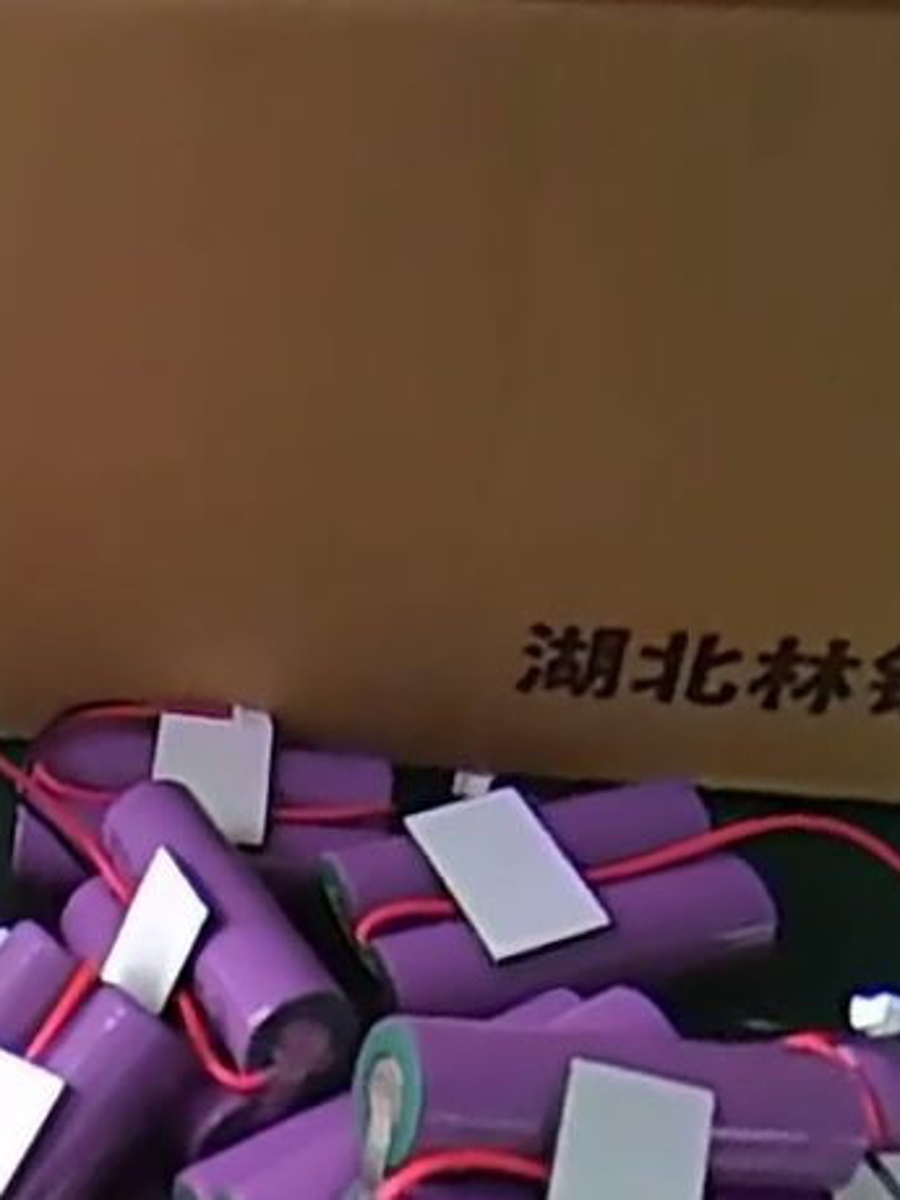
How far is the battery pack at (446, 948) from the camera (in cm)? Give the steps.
Endpoints: (359, 954), (749, 864)
Physical size: about 6.3 cm
Size in the image = sqrt((749 - 359)^2 + (954 - 864)^2) = 400 px
Focal length: about 1810 px
Distance = focal length * physical size / size in the image = 1810 * 6.3 / 400 = 28.5 cm
